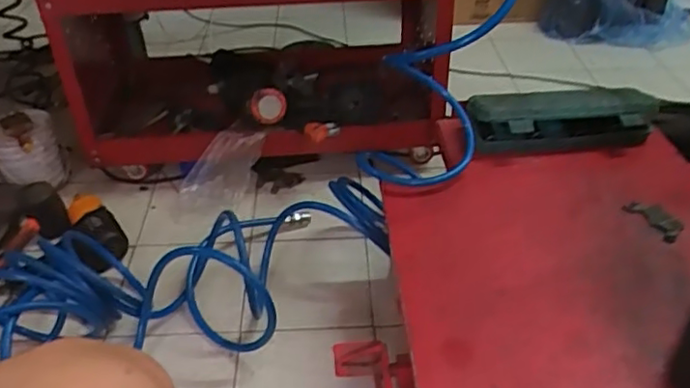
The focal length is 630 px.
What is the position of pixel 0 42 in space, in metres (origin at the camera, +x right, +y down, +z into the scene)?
(-0.860, -0.378, 1.574)

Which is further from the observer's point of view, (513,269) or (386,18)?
(386,18)

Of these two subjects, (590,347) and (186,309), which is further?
(186,309)

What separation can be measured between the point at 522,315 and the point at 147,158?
74.0 centimetres

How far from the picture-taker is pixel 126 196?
3.912 feet

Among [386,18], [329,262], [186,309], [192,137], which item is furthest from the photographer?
[386,18]

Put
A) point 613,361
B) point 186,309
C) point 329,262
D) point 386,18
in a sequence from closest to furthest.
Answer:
point 613,361, point 186,309, point 329,262, point 386,18

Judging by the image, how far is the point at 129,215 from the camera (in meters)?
1.165

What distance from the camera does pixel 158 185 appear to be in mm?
1229

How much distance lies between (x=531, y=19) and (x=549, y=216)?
122.2 centimetres

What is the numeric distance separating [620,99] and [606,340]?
0.432 metres

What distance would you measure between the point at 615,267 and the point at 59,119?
1.154 metres

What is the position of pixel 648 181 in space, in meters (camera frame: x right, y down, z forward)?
(0.449, -0.018, 0.931)

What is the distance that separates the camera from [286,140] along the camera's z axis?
45.18 inches

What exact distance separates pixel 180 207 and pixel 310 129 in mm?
281

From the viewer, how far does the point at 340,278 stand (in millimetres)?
1025

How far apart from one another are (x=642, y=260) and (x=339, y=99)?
573mm

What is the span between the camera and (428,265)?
0.807 metres

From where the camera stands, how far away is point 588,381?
0.662 metres

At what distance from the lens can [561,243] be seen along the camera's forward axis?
834mm

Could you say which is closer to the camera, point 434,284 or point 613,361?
point 613,361

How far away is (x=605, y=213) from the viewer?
34.33 inches

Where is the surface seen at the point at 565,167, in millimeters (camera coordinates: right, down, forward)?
(332, -40, 948)
